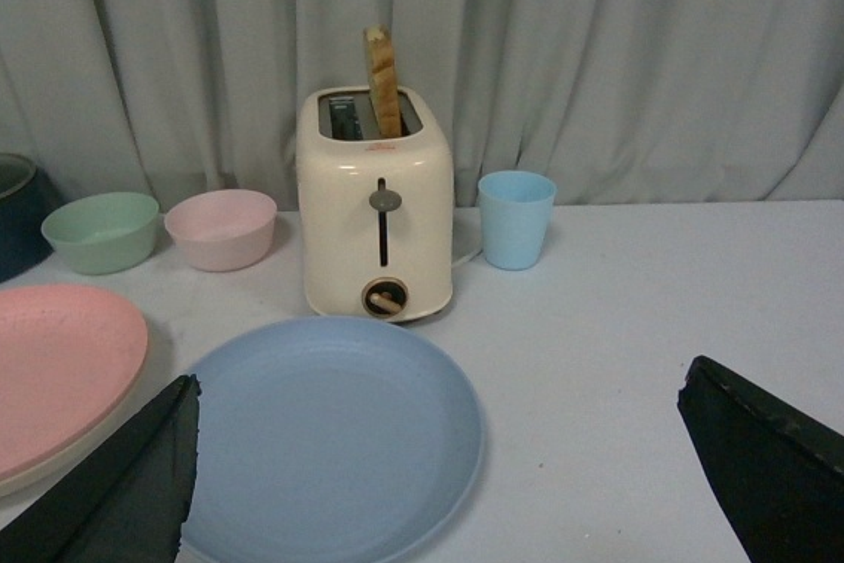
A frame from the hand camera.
finger-to-blue plate at column 325, row 441 gap: 33.6 cm
